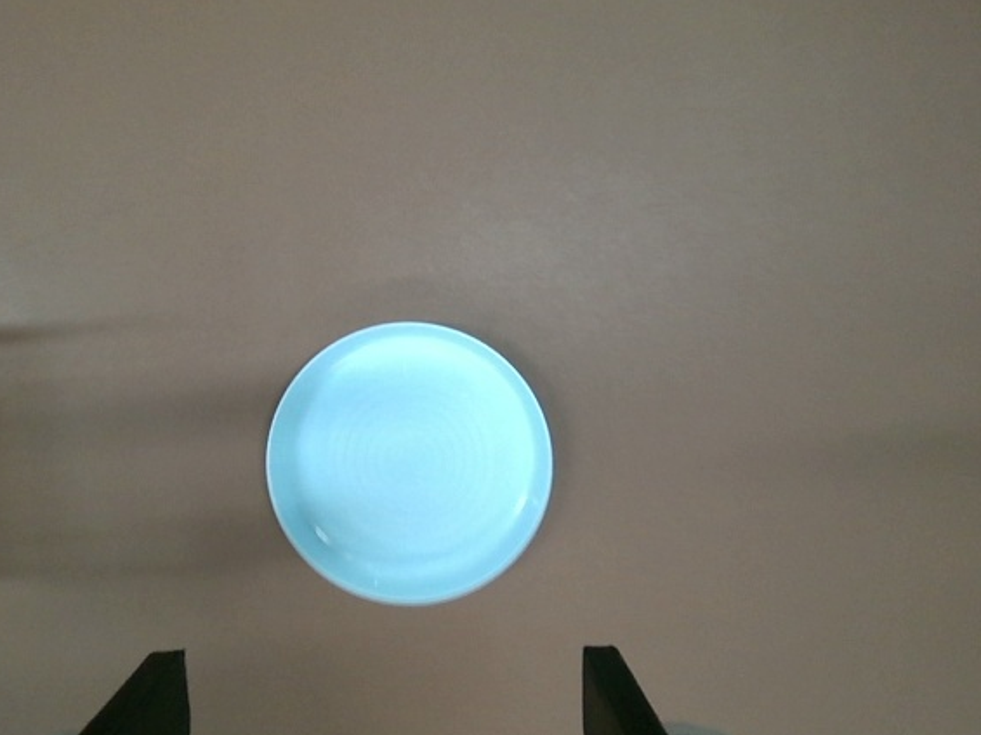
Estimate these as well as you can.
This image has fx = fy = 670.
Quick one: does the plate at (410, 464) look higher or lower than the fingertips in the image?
The plate at (410, 464) is higher in the image.

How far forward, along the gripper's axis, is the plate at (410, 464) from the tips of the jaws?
I'd say 28.4 cm.

